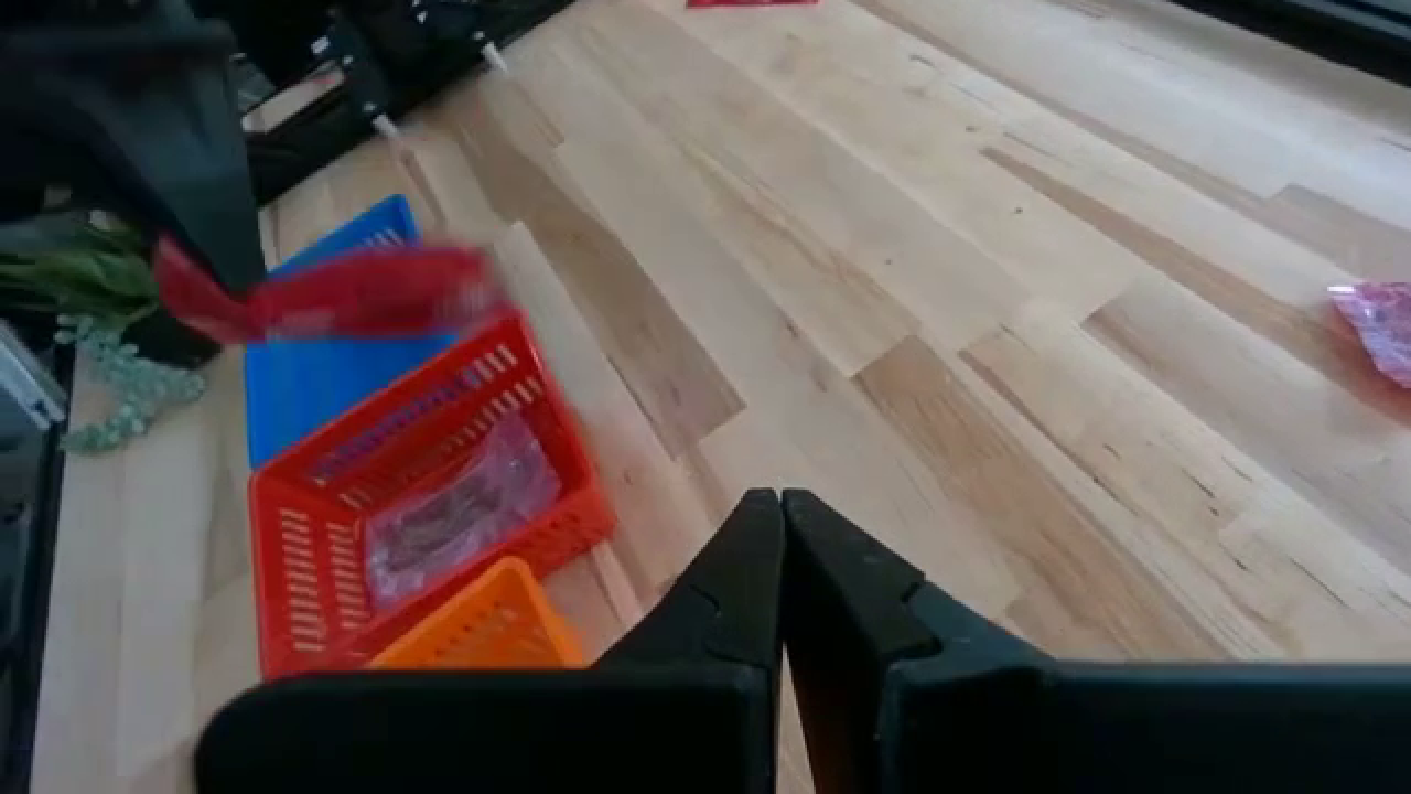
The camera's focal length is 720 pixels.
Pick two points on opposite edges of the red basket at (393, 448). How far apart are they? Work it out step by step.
Real size: about 15.4 cm
Opposite edges: (257, 578), (574, 423)
Apparent size = sqrt((574 - 257)^2 + (578 - 423)^2) = 353 px
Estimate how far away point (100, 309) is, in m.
0.434
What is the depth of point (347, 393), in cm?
43.2
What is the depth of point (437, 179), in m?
0.533
